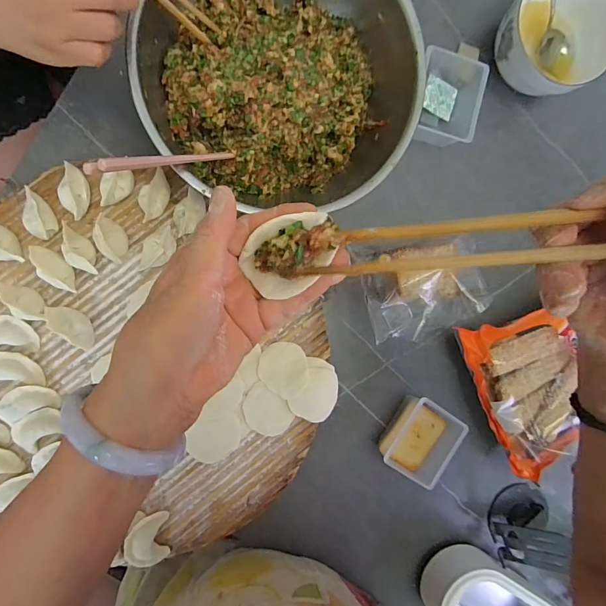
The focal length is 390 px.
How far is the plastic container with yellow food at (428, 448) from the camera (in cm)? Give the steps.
Edge pixels: (442, 407), (401, 474)
Physical span ≈ 9.6 cm
Span in pixels = sqrt((442 - 401)^2 + (474 - 407)^2) = 79 px
Distance from the camera = focal length * physical span / span in pixels = 390 * 9.6 / 79 = 47.4 cm
